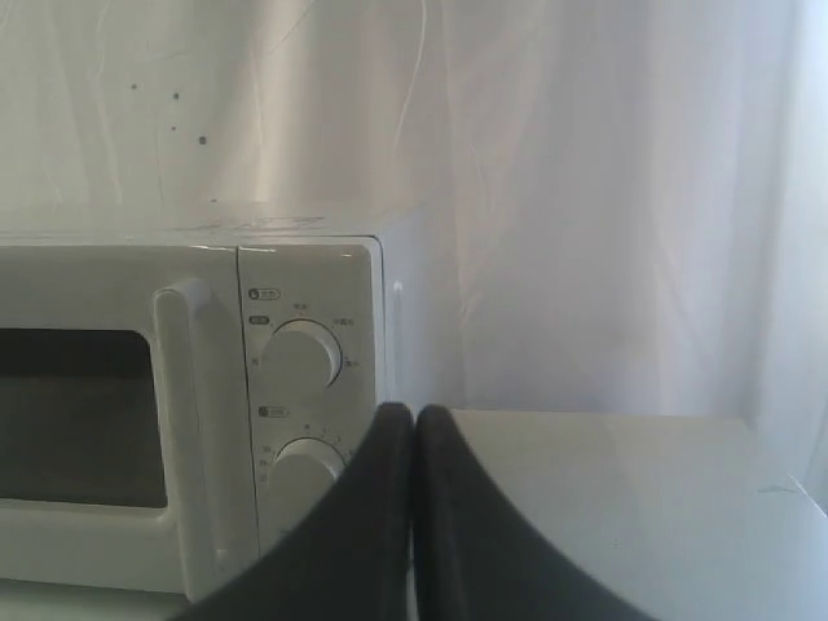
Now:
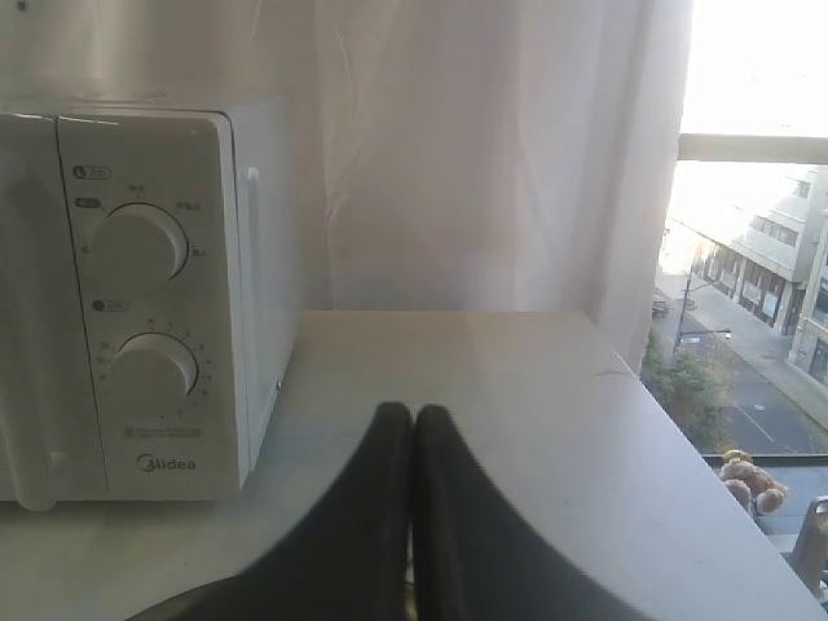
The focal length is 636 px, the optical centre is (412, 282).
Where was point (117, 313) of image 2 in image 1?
[278, 419]
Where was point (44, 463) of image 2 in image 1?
[208, 559]
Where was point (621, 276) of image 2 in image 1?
[783, 378]
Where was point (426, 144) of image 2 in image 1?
[559, 244]
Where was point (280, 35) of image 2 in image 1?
[419, 152]
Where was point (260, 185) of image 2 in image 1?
[404, 296]
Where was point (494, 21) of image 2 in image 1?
[626, 125]
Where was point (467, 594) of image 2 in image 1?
on the gripper
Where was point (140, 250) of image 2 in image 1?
[301, 362]
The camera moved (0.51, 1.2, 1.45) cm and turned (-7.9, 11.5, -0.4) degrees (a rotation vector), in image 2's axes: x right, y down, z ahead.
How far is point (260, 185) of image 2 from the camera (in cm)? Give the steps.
Match in image 1: (404, 296)
Lens distortion: small
With the camera's turn undone = (404, 296) rotated by (7.9, -11.5, 0.4) degrees = (274, 206)
Disparity in y = 206 - 185 = 21 px
Pixels from centre = 206 - 282 = -76 px
Depth = (focal length * move down - pixels from centre * move ahead) / disparity = (636 * 1.2 - (-76) * 1.45) / 21 = (763.2 - (-110.2)) / 21 = 873.4 / 21 = 41.6 cm
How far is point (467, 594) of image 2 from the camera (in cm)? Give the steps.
Match in image 1: it moves with the camera, so can't triangulate
Estimated depth ≈ 6.3 cm
